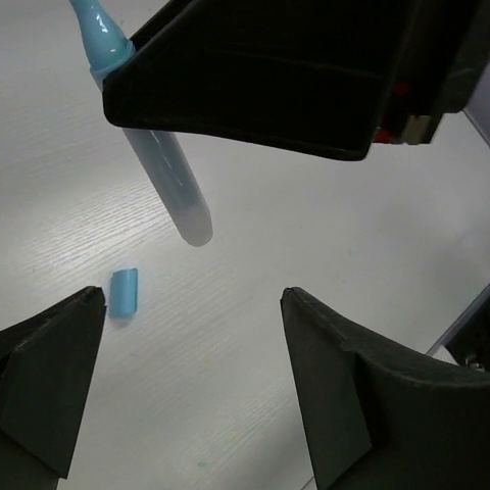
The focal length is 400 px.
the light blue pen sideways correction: left 2.2 cm
